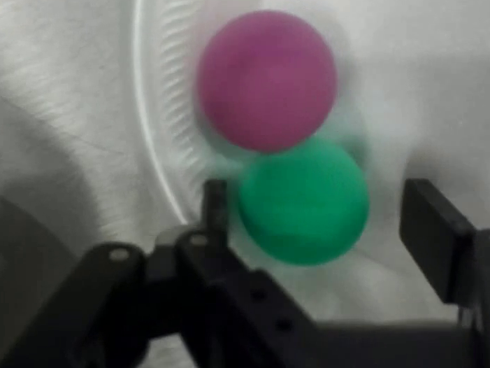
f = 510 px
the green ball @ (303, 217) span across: 0.041 m.
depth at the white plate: 0.164 m.
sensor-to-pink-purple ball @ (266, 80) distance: 0.138 m.
